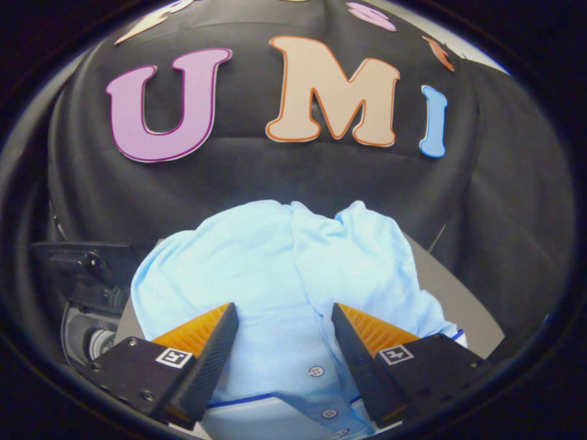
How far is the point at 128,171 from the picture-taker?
1.180 ft

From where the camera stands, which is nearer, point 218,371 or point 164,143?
point 218,371

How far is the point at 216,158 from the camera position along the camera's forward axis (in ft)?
1.29

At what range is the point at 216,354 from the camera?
0.08 m

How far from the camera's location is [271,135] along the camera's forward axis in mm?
378

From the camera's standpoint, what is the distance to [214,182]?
0.43 metres

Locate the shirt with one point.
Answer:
(283, 275)

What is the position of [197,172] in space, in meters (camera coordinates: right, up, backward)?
(-0.218, 0.128, -0.409)

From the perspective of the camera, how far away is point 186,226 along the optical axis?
1.548 ft

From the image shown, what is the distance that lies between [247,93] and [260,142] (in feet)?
0.43

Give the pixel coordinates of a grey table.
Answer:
(460,299)

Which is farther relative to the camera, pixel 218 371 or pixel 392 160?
pixel 392 160

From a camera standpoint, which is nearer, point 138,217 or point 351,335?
point 351,335

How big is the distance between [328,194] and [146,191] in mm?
462

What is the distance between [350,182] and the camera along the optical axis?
486mm

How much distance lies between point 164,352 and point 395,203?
0.64 metres

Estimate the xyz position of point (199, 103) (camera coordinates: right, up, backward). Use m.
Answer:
(-0.189, 0.276, -0.309)

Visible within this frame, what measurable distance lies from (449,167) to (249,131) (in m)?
0.67

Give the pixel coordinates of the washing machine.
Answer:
(87, 293)

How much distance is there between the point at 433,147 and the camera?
48.0 cm
